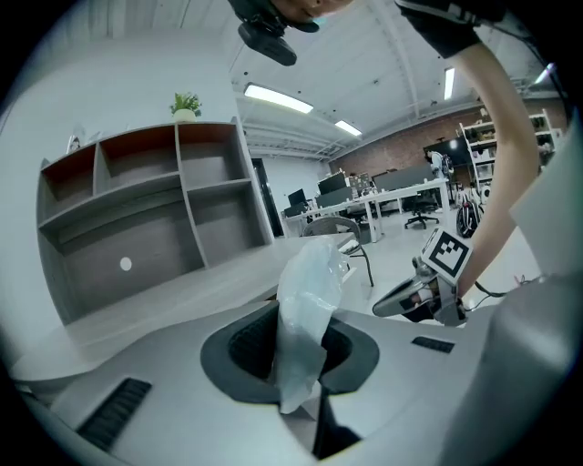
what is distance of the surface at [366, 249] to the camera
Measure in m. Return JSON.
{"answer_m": 2.01}

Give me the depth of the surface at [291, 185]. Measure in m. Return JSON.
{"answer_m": 4.16}

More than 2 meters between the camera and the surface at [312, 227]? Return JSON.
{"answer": false}

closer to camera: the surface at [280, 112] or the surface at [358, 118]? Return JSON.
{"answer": "surface at [280, 112]"}

